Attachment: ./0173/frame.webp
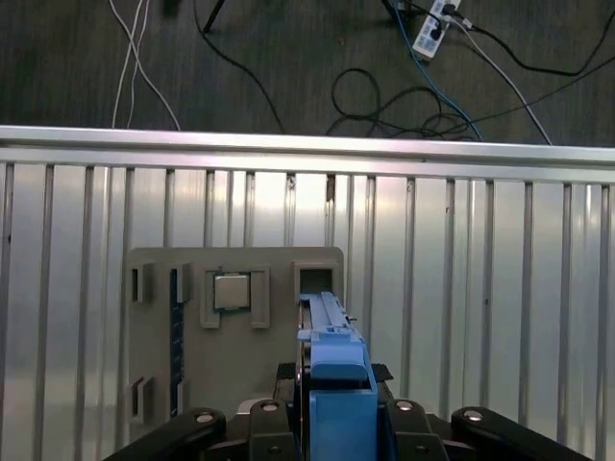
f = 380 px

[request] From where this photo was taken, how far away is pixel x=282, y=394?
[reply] 0.13 meters
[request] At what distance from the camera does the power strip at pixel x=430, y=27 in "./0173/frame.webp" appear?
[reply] 1.21 meters
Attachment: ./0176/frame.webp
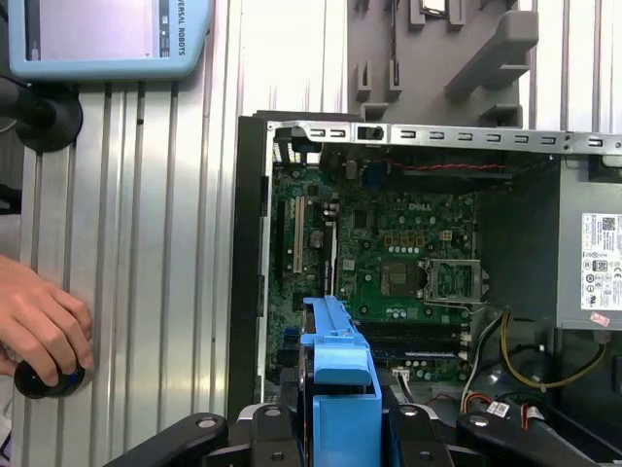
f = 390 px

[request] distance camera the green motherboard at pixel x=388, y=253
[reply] 0.45 meters
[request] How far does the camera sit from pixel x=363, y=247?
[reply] 0.45 meters
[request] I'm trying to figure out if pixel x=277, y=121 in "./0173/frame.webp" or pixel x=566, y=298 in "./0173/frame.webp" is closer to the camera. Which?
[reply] pixel x=566, y=298 in "./0173/frame.webp"
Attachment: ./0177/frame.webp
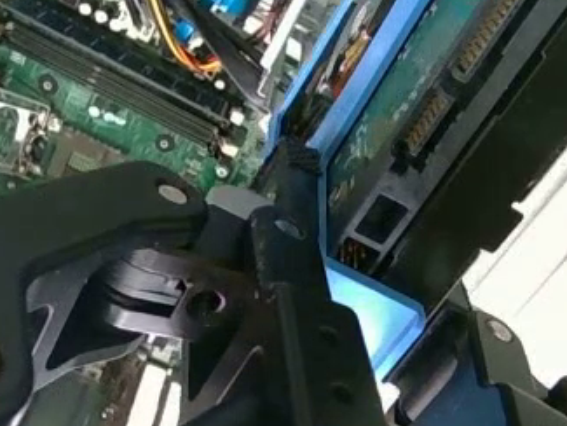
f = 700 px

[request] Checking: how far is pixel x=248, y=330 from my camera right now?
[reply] 0.10 meters
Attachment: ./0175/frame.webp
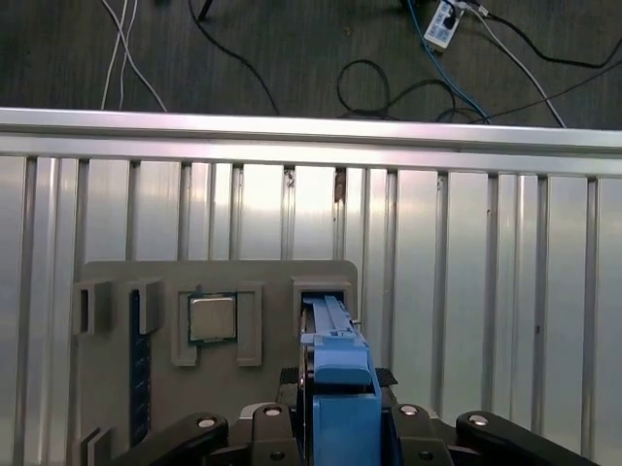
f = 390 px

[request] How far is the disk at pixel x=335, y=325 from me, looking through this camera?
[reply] 0.17 meters
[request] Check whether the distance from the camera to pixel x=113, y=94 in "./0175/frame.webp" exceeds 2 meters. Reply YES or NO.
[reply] NO
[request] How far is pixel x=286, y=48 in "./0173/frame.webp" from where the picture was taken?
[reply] 1.23 meters
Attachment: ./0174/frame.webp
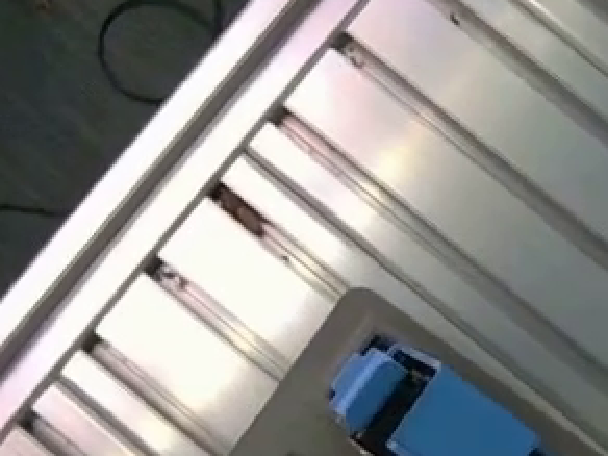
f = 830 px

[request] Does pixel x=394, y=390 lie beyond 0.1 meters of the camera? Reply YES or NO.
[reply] YES
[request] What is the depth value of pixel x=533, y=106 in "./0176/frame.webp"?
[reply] 0.47 meters
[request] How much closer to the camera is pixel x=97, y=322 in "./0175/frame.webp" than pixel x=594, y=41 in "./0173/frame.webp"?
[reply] 0.99 meters
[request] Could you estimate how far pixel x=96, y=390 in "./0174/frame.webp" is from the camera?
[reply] 0.34 meters
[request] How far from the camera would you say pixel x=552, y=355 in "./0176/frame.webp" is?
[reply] 0.46 meters
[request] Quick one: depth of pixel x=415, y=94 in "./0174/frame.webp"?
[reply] 0.35 meters
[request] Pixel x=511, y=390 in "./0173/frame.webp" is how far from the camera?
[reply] 0.38 meters
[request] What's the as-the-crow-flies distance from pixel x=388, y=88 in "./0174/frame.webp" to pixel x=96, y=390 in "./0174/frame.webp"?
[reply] 0.17 meters
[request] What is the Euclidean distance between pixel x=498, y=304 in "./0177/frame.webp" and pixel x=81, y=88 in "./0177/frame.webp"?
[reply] 0.32 meters
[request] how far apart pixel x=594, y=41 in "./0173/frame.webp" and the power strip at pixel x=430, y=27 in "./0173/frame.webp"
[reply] 0.57 meters
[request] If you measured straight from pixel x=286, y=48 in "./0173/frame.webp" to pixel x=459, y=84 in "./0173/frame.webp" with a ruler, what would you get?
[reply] 0.58 meters
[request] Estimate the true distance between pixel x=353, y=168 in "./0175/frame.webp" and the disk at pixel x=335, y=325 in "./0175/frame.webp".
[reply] 0.16 meters
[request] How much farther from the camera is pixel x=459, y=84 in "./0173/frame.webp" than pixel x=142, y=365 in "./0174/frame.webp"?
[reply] 0.90 meters
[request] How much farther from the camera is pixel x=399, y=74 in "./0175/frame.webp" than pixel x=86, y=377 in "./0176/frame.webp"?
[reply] 0.70 meters
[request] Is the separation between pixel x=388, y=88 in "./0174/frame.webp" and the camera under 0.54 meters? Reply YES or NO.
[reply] YES
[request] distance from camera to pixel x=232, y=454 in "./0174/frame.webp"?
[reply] 0.32 meters
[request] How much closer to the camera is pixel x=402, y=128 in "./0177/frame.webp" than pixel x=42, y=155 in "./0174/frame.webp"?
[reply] 1.11 meters
